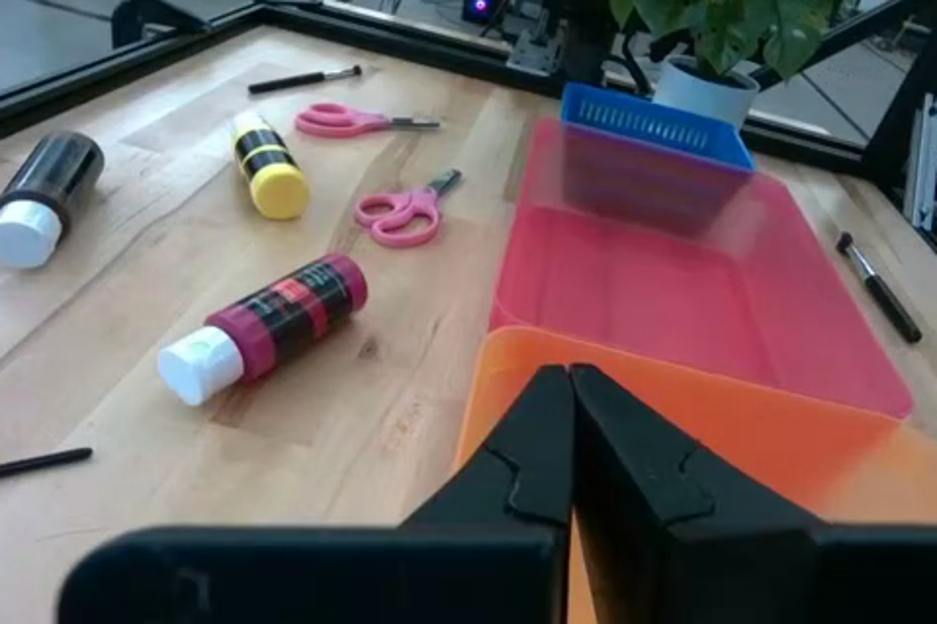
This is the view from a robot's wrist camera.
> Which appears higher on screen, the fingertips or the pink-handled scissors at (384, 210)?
the pink-handled scissors at (384, 210)
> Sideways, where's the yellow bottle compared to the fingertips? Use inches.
left by 6.3
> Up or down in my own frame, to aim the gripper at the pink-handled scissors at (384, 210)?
down
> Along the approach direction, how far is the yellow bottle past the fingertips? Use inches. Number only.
11.3
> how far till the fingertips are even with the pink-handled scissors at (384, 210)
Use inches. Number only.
12.9
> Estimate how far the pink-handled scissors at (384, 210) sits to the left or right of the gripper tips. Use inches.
left by 3.8
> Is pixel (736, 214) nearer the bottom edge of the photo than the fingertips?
no
